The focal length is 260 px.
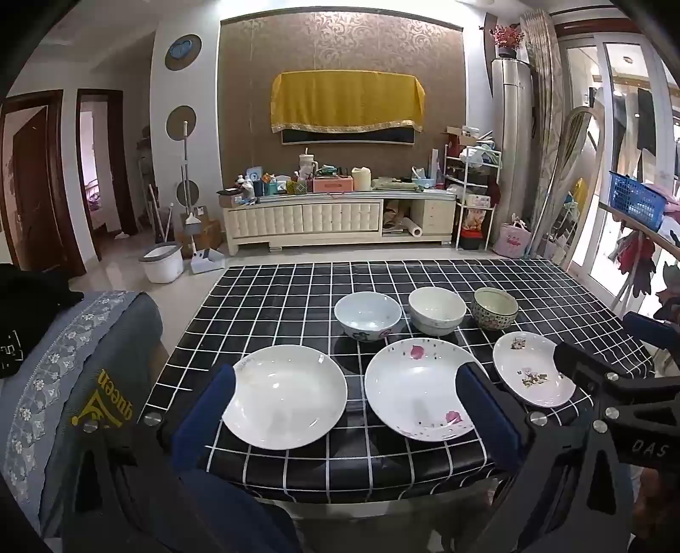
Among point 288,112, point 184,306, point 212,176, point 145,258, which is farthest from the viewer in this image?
point 212,176

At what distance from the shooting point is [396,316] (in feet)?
1.45

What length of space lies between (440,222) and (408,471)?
1.88m

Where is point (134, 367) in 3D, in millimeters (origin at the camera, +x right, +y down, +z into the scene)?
(-548, 214, 490)

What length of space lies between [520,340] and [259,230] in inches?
67.84

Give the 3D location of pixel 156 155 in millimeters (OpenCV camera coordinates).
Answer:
(-1619, -1123, 1605)

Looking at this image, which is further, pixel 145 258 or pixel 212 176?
pixel 212 176

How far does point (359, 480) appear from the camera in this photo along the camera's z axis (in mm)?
237

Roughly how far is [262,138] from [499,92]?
1.96m

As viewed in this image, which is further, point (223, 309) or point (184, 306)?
point (184, 306)

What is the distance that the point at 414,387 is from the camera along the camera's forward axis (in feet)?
1.16

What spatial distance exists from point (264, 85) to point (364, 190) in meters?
1.18

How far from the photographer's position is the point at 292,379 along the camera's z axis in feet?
1.20

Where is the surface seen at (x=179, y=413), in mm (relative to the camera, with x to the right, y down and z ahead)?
(-57, 44, 69)

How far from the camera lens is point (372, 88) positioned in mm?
1531

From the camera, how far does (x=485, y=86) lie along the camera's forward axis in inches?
59.86

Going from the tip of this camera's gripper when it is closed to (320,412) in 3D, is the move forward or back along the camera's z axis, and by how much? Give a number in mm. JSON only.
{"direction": "forward", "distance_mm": 187}

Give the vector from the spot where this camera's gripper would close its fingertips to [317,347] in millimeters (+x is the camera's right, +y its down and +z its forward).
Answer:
(-46, 73, 309)

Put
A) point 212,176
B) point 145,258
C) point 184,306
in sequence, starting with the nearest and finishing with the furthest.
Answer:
point 184,306, point 145,258, point 212,176

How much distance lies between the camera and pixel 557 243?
1888mm

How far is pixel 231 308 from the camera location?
0.54m

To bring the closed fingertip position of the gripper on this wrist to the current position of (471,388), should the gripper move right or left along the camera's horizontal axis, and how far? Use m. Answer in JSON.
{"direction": "right", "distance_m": 0.054}

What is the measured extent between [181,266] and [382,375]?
1.70 meters

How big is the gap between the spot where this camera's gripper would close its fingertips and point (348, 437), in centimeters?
22.6

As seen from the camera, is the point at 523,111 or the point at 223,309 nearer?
the point at 223,309

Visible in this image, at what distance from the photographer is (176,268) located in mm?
1486

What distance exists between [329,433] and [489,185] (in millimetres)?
1995
